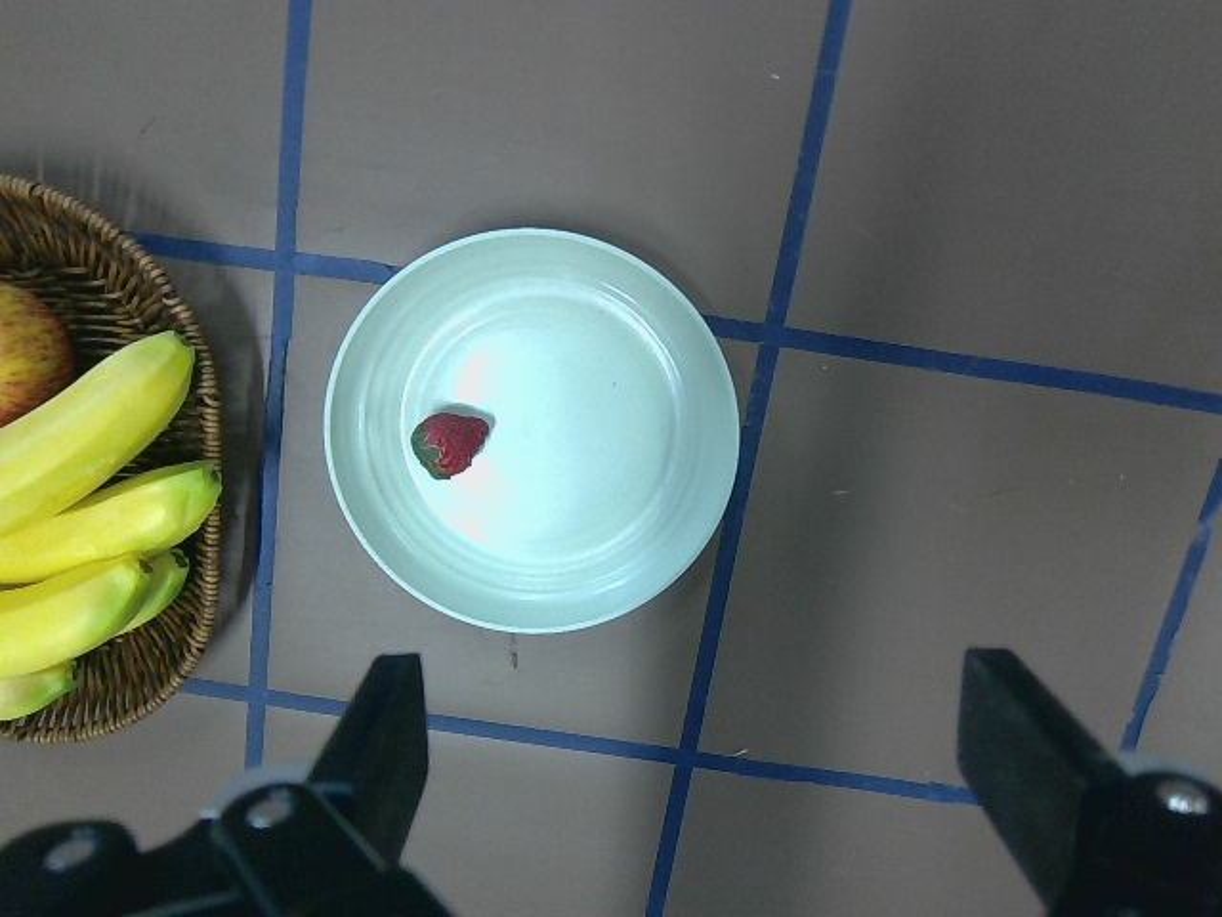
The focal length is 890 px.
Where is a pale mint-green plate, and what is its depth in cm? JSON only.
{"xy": [545, 333], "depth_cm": 43.1}
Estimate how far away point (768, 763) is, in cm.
49.5
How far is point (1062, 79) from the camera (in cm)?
40.5
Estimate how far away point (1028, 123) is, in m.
0.41
